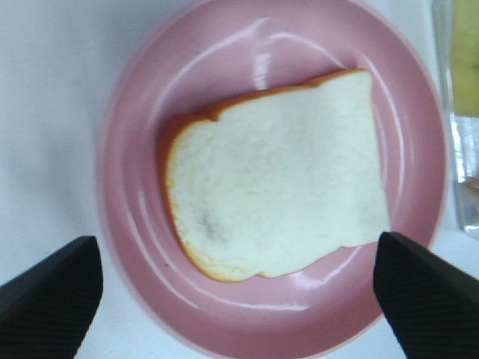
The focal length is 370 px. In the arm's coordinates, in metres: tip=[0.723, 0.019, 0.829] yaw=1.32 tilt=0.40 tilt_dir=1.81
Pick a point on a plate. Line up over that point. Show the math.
Plate: at (221, 48)
Where the gripper would land: (187, 202)
Gap right in the image ≈ 0.024 m
Gap up in the image ≈ 0.077 m
Image right, in the arm's axes = (cos(yaw), sin(yaw)) = (cos(1.32), sin(1.32)) = (0.248, 0.969)
Image up, in the arm's axes = (-sin(yaw), cos(yaw)) = (-0.969, 0.248)
Move = gap right * image right + gap up * image up = 0.024 * (0.248, 0.969) + 0.077 * (-0.969, 0.248) = (-0.069, 0.042) m
Goal = tip + move = (0.723, 0.019) + (-0.069, 0.042) = (0.654, 0.061) m
Distance to move = sqrt((-0.069)^2 + 0.042^2) = 0.081 m
Lined up already (within 0.02 m)? 0.081 >= 0.02, so no
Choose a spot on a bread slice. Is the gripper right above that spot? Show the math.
Bread slice: at (272, 183)
Where the gripper would land: (187, 202)
Gap right in the image ≈ 0.047 m
Gap up in the image ≈ 0.007 m
Image right, in the arm's axes = (cos(yaw), sin(yaw)) = (cos(1.32), sin(1.32)) = (0.248, 0.969)
Image up, in the arm's axes = (-sin(yaw), cos(yaw)) = (-0.969, 0.248)
Move = gap right * image right + gap up * image up = 0.047 * (0.248, 0.969) + 0.007 * (-0.969, 0.248) = (0.005, 0.047) m
Goal = tip + move = (0.723, 0.019) + (0.005, 0.047) = (0.728, 0.066) m
Distance to move = sqrt(0.005^2 + 0.047^2) = 0.047 m
Lined up (within 0.02 m)? 0.047 >= 0.02, so no
